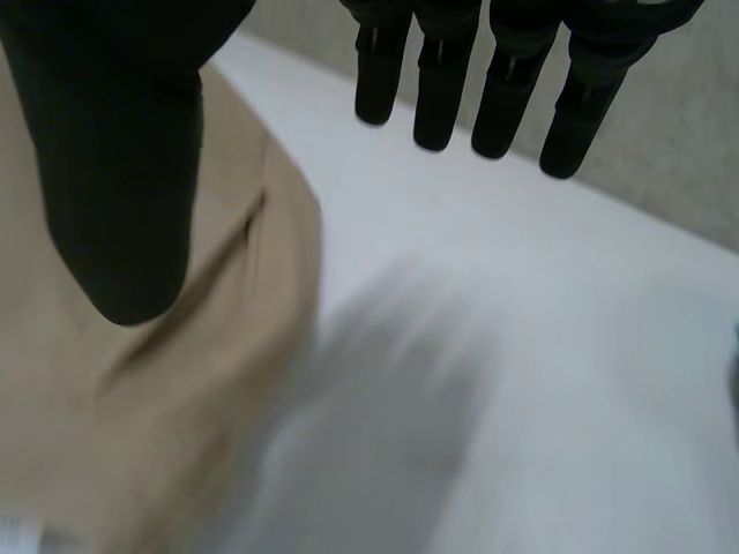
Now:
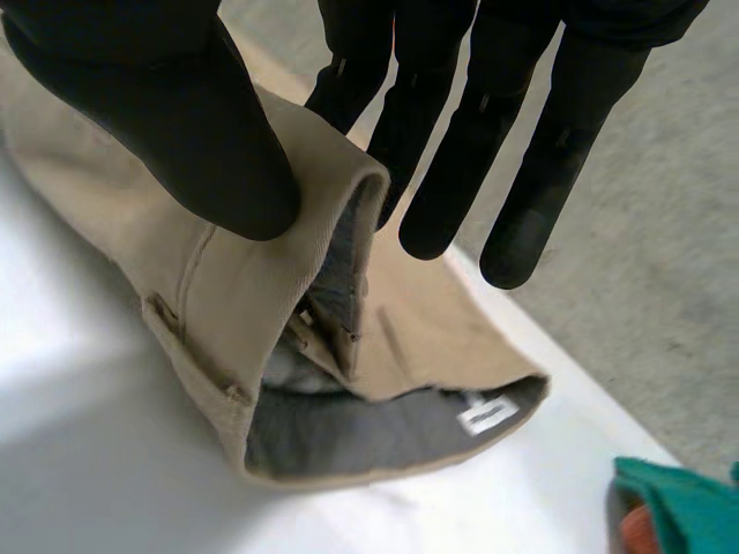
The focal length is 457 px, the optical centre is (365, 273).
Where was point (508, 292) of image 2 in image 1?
[573, 176]
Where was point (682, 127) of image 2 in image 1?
out of view
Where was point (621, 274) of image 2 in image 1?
[702, 108]
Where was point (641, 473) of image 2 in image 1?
out of view
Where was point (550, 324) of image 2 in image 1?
[631, 194]
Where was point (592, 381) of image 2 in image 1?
[700, 240]
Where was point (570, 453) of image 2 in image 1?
[674, 338]
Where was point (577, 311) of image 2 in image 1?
[660, 169]
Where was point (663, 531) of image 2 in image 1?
out of view
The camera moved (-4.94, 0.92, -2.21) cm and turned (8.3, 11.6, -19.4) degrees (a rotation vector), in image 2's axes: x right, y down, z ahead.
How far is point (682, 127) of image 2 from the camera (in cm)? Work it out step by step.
Same point in image 1: out of view, so can't triangulate
Depth ≈ 55.4 cm
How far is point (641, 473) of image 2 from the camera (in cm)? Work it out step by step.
Same point in image 1: out of view, so can't triangulate
Depth ≈ 37.5 cm
